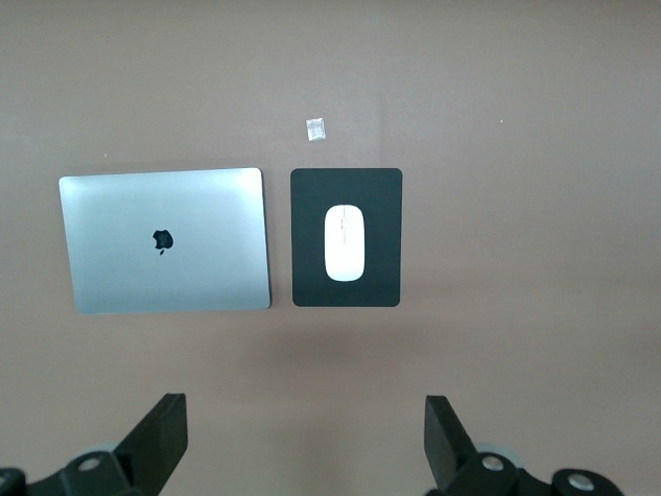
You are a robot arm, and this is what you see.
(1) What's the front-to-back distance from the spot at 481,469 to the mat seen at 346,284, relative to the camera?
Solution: 51.4cm.
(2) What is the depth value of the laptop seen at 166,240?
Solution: 60.6cm.
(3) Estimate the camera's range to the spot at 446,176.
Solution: 58.9cm.
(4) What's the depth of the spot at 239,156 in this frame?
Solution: 59.5cm.
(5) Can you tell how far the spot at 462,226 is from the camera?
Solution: 59.8cm.
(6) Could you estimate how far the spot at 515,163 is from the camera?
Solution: 58.3cm.
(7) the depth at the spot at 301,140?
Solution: 58.9cm.
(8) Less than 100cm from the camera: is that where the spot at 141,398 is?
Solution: Yes.
